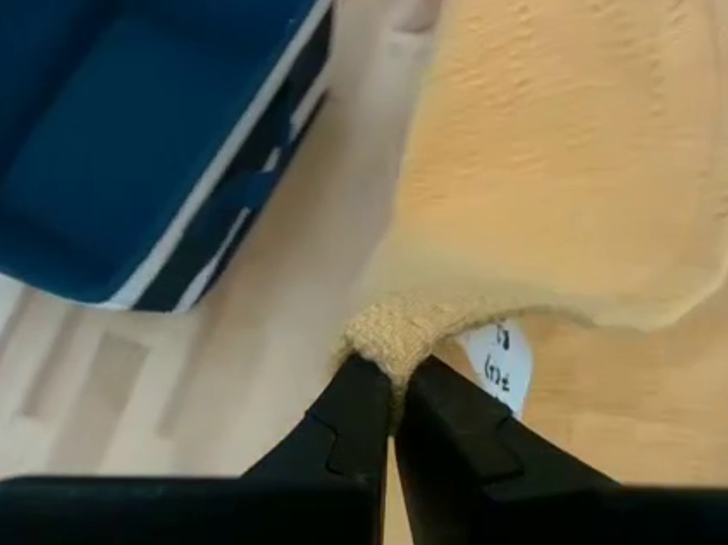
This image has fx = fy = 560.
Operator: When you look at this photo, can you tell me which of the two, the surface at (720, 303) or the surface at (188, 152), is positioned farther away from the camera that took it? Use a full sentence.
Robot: Comparing the surface at (720, 303) with the surface at (188, 152), the object at greater depth is the surface at (188, 152).
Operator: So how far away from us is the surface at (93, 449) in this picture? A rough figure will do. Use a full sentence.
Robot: From the viewpoint of this photo, the surface at (93, 449) is 0.39m away.
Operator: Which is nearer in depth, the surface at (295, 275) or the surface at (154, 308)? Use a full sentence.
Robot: Of the surface at (295, 275) and the surface at (154, 308), nearest the camera position is the surface at (154, 308).
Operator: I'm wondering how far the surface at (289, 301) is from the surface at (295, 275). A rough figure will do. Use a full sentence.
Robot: The segment joining the surface at (295, 275) and the surface at (289, 301) has a length of 0.02m.
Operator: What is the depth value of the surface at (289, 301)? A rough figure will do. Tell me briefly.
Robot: The surface at (289, 301) is at a depth of 0.42m.
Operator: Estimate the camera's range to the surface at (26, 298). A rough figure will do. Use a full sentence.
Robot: Seen from the camera, the surface at (26, 298) lies at a depth of 0.44m.
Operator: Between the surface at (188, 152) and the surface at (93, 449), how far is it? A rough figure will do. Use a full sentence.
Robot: As the crow flies, the surface at (93, 449) to the surface at (188, 152) is 0.25m.
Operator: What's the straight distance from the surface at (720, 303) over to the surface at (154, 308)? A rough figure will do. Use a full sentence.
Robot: The straight-line distance between the surface at (720, 303) and the surface at (154, 308) is 0.38m.
